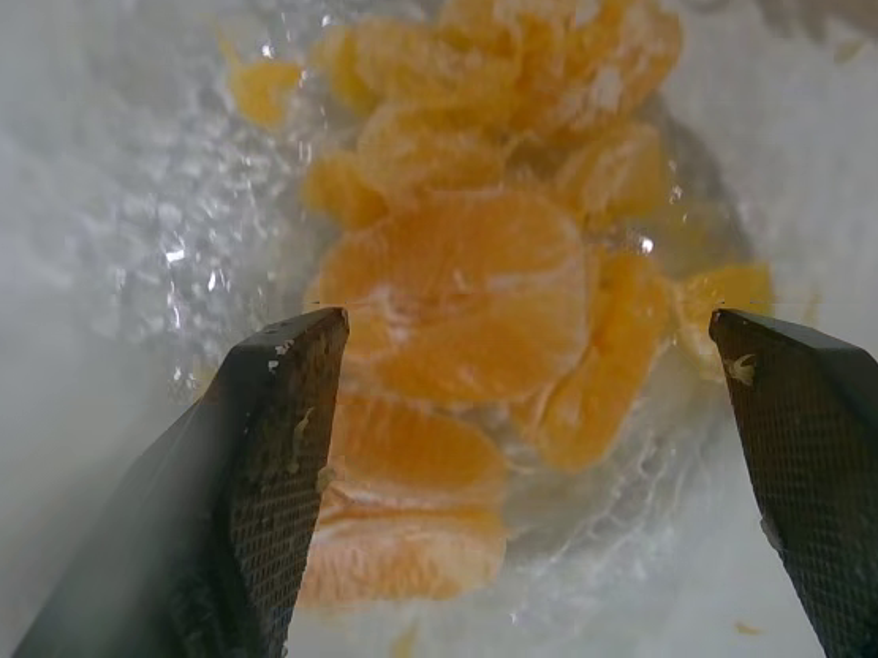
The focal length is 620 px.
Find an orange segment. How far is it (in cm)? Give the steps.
Location: (462, 293)
Opposite edges: (339, 305), (584, 291)
Span in the image = √((584 − 339)² + (305 − 291)²) = 245 px
Real span ≈ 4.8 cm
Distance from the camera = focal length × real span ÷ span in the image = 620 × 4.8 ÷ 245 = 12.1 cm
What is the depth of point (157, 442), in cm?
6.5
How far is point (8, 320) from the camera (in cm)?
13.9
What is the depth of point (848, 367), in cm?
7.3
